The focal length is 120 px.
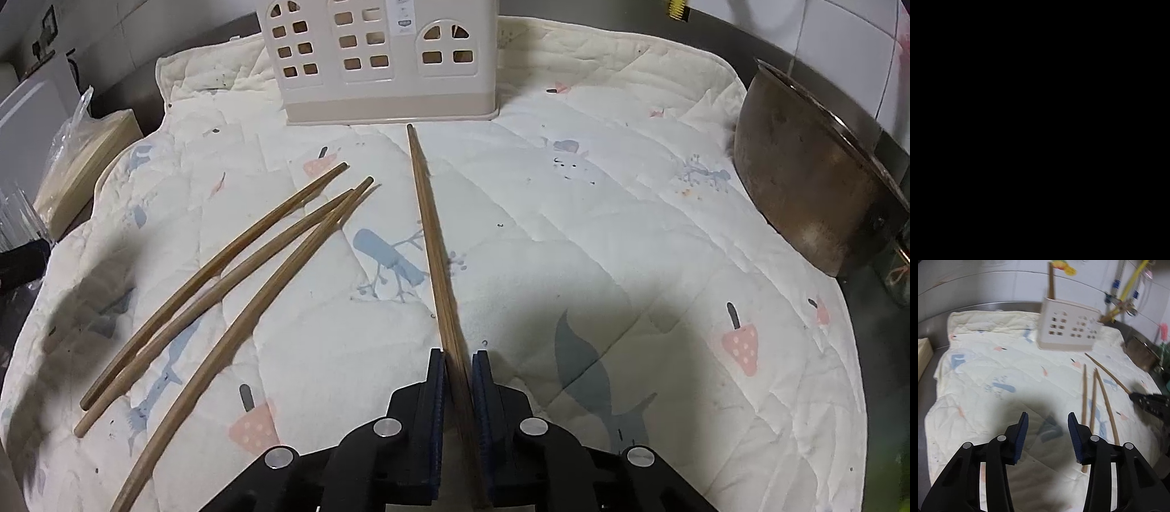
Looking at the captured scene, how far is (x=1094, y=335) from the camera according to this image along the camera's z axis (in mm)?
330

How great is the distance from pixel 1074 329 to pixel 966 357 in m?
0.288

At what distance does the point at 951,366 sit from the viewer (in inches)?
8.41

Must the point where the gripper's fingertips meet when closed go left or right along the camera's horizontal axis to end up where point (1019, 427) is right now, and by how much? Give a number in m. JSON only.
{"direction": "left", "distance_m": 0.024}

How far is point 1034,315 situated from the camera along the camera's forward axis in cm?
33.3

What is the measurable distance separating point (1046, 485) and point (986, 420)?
0.423 feet

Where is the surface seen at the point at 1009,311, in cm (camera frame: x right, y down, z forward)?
(-10.7, -22.6, 30.2)

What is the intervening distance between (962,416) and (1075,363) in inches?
11.11

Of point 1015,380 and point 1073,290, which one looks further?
point 1073,290

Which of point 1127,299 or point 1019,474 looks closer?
point 1019,474

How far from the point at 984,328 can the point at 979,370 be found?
6.28 inches

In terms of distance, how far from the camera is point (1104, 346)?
0.431 m

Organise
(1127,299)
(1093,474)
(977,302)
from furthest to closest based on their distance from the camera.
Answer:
(1127,299) > (977,302) > (1093,474)

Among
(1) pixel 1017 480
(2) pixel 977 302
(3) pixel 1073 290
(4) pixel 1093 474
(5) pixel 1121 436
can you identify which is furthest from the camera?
(3) pixel 1073 290

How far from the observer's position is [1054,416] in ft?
0.636

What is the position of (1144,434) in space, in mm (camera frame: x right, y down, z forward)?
(225, 110, 181)

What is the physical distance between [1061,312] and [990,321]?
205mm

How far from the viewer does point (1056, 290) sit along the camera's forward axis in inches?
12.20

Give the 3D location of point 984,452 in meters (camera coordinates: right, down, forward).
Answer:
(-0.042, 0.046, 0.067)

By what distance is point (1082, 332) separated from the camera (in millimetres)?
305

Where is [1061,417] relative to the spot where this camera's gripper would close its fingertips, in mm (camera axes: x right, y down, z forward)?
(24, 18, 64)

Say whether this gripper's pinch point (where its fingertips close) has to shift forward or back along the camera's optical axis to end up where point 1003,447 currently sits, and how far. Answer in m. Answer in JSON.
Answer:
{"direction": "back", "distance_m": 0.060}

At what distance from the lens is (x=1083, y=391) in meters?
0.241

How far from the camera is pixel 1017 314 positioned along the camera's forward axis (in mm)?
305

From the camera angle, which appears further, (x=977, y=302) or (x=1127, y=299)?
(x=1127, y=299)

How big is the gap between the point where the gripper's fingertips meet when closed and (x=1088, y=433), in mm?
56

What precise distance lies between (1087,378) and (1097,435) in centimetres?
14.1
